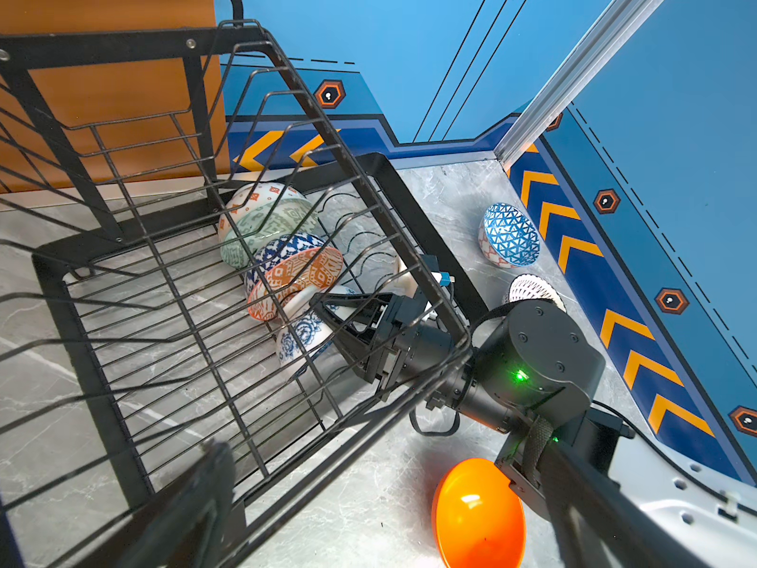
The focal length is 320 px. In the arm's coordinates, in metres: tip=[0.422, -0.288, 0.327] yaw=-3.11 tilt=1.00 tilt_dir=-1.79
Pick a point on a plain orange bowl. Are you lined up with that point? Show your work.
Plain orange bowl: pixel (479, 511)
Spot straight below the gripper: (339, 462)
Gap right in the picture ≈ 0.225 m
Gap up in the picture ≈ -0.051 m
Picture right, in the arm's axes = (cos(yaw), sin(yaw)) = (cos(-3.11), sin(-3.11)) = (-1.000, -0.032)
Picture up, in the arm's axes = (-sin(yaw), cos(yaw)) = (0.032, -1.000)
Move = gap right · picture right + gap up · picture up = 0.225 · (-1.000, -0.032) + (-0.051) · (0.032, -1.000) = (-0.227, 0.044) m
Target = tip + move = (0.422, -0.288) + (-0.227, 0.044) = (0.195, -0.244) m
Distance to move = √((-0.227)² + 0.044²) = 0.231 m
Lined up (within 0.02 m)? 0.231 ≥ 0.02, so no
